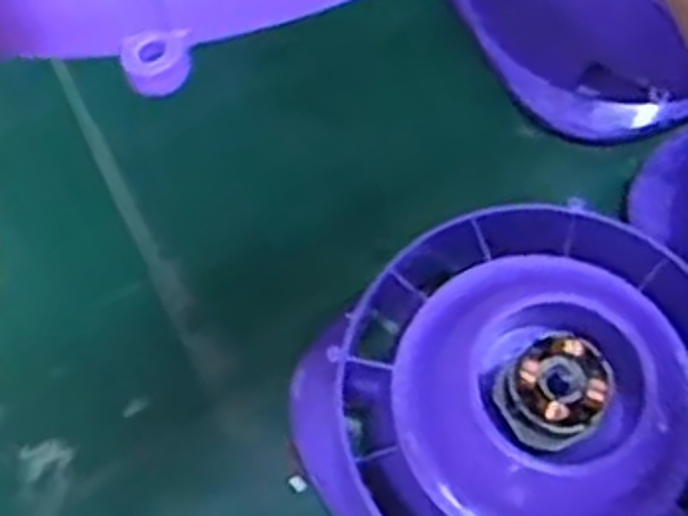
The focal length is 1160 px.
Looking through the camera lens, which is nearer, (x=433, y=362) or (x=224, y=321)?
(x=433, y=362)

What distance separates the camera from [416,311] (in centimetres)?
36.9

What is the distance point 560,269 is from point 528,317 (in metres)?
0.017

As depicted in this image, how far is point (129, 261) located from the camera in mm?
423

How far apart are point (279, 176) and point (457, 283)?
0.095 m

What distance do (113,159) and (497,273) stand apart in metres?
0.156

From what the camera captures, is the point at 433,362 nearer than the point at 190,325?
Yes

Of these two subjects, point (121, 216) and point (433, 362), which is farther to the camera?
point (121, 216)

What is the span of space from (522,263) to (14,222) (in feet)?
0.611

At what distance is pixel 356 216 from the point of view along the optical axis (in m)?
0.421

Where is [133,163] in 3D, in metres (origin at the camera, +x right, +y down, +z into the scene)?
(-0.079, -0.035, 0.432)

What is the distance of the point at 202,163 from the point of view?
1.420 feet

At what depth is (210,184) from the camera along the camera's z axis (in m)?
0.431

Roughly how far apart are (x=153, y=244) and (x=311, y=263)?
0.059 m

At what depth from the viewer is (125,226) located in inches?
16.78

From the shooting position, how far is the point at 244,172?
0.432 m

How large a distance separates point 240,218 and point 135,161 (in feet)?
0.149

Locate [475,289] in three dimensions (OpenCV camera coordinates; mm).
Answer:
(41, 10, 364)

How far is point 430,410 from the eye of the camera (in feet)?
1.165

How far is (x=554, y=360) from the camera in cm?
34.1

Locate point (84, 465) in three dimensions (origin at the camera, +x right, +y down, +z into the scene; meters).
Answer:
(-0.089, 0.071, 0.393)
